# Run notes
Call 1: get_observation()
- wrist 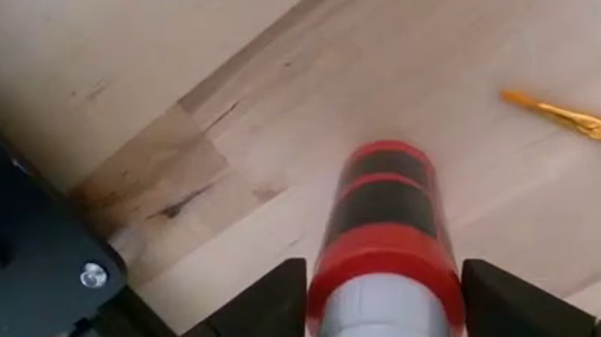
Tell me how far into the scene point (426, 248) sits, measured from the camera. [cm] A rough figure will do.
Approximately 10 centimetres
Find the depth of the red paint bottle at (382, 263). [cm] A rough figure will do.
Approximately 9 centimetres
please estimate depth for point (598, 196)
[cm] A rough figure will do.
Approximately 16 centimetres
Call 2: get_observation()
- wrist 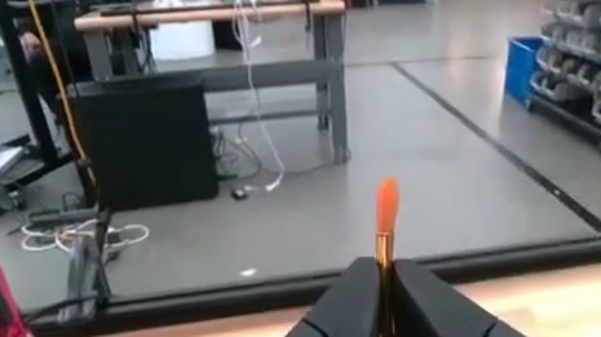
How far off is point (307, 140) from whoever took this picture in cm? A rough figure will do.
Approximately 312 centimetres
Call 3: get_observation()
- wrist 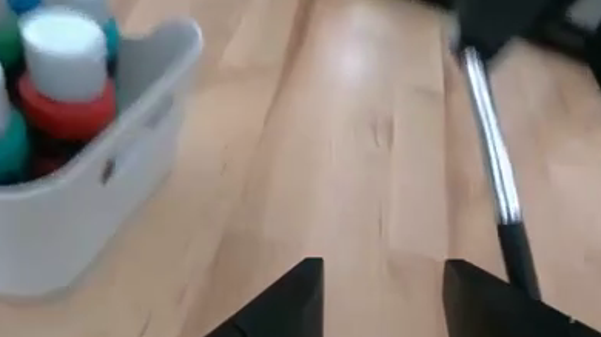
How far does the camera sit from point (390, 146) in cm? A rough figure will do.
Approximately 36 centimetres
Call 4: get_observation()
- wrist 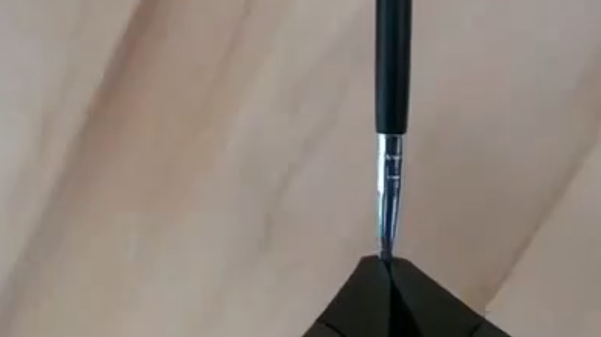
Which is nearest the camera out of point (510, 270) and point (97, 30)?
Point (510, 270)
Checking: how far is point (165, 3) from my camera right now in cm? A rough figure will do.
Approximately 16 centimetres
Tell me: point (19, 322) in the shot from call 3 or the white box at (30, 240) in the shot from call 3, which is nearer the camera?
The white box at (30, 240) in the shot from call 3
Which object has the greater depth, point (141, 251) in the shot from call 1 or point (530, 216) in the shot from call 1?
Point (141, 251) in the shot from call 1
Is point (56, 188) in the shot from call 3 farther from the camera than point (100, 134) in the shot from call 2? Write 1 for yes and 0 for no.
0
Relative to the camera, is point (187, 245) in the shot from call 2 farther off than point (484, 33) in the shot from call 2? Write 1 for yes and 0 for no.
0
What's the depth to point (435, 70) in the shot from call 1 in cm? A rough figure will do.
Approximately 15 centimetres
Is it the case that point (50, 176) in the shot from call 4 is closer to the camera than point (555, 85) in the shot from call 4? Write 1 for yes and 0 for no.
0
